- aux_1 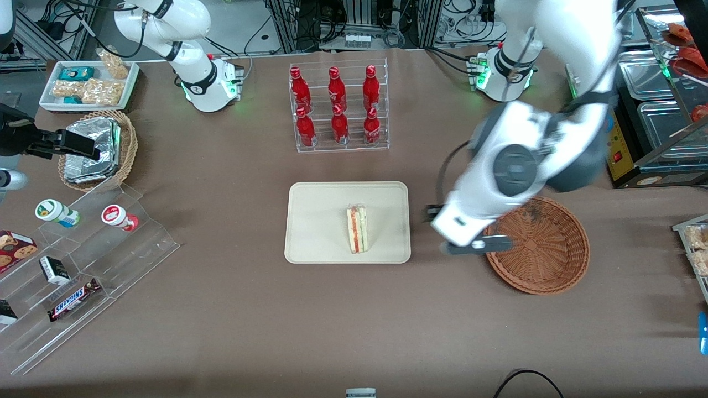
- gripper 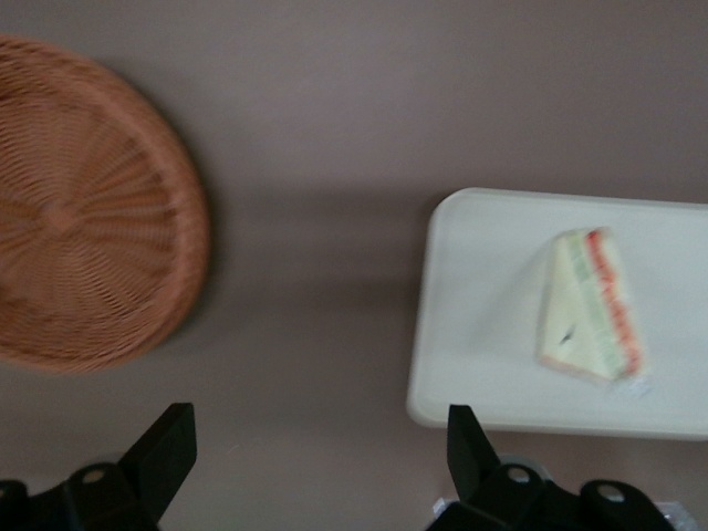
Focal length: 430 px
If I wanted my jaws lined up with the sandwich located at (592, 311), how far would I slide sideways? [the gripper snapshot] 10.0 in right
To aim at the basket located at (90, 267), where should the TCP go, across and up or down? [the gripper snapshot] 9.9 in left; 0.5 in up
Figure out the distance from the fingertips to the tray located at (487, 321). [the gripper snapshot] 13.1 in
